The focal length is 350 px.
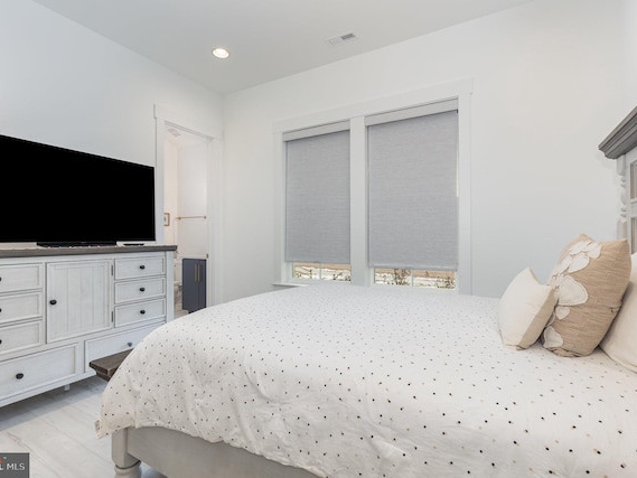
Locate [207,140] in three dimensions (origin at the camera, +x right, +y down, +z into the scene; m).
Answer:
(-1.33, -1.18, 4.13)

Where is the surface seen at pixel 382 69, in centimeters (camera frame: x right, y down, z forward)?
(59, -156, 322)

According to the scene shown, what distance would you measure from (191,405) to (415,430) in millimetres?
749

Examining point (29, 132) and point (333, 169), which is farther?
point (333, 169)

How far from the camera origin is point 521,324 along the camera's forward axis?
1093mm

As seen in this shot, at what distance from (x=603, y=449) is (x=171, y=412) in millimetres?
1200

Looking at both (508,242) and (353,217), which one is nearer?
(508,242)

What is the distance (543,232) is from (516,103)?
997mm

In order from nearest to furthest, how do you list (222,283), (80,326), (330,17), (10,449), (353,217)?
(10,449) → (80,326) → (330,17) → (353,217) → (222,283)

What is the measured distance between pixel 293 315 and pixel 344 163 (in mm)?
2253

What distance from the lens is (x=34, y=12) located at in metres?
2.52

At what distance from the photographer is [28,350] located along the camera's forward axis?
6.73ft

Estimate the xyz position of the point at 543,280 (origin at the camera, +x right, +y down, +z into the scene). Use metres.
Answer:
(1.67, 0.31, 2.61)

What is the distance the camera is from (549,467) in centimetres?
68

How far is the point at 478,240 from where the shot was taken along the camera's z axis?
282 centimetres

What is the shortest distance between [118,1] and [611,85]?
354 centimetres

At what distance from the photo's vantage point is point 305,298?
1.97 m

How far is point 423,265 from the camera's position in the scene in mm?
3053

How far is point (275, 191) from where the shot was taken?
12.5ft

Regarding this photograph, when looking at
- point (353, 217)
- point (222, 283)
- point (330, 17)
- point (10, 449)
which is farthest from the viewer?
point (222, 283)

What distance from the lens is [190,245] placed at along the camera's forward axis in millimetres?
5455

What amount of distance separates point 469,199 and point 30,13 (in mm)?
3622

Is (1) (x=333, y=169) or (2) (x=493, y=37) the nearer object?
(2) (x=493, y=37)
